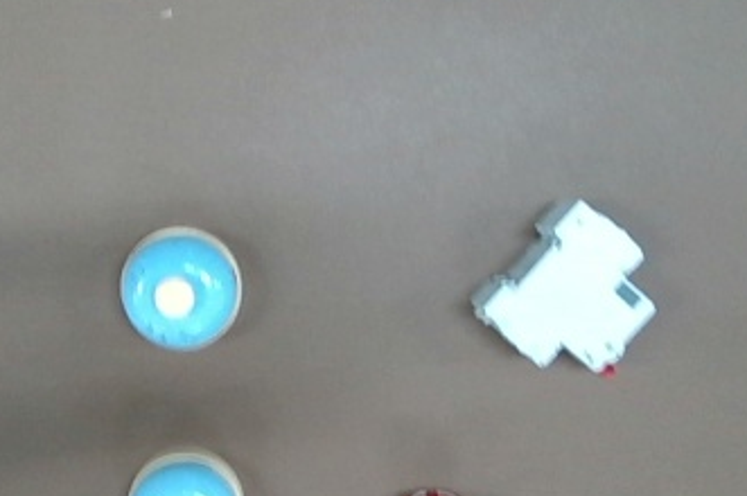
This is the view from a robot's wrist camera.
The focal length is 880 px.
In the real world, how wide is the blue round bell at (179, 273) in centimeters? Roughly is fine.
6
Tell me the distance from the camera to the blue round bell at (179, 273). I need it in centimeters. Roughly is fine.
44
